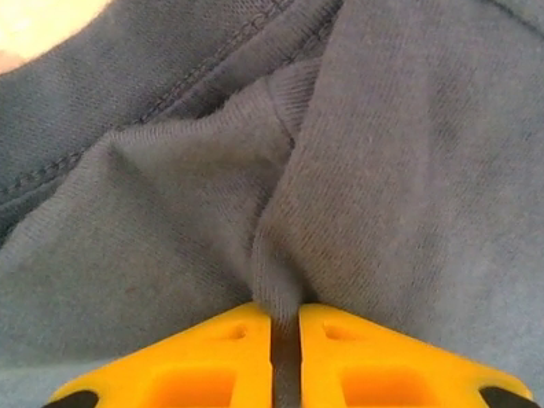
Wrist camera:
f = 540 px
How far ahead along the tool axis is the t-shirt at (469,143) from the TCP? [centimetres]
1.1 cm
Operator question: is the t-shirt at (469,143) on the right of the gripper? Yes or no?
yes
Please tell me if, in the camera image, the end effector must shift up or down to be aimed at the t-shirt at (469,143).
up
